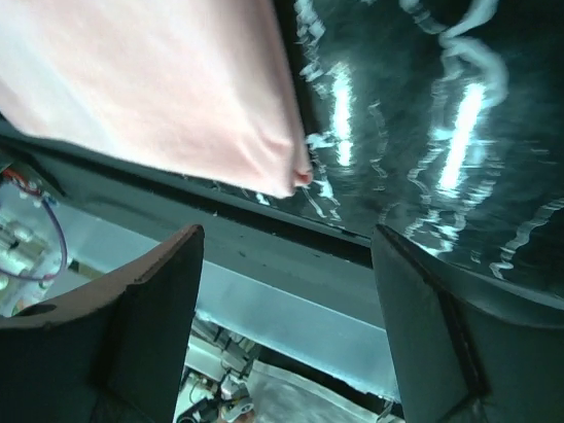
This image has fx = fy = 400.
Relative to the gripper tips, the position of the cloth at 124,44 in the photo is higher.
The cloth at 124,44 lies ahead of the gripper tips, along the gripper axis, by 6.5 centimetres.
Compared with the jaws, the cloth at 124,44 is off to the left.
